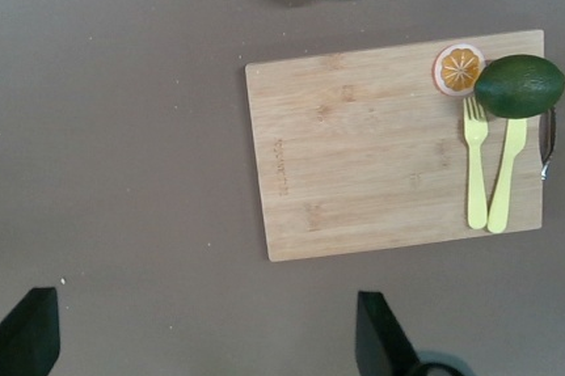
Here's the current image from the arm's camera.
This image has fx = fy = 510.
L/R offset from the jaws to the wooden cutting board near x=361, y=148	14.7 cm right
the wooden cutting board observed depth	58.1 cm
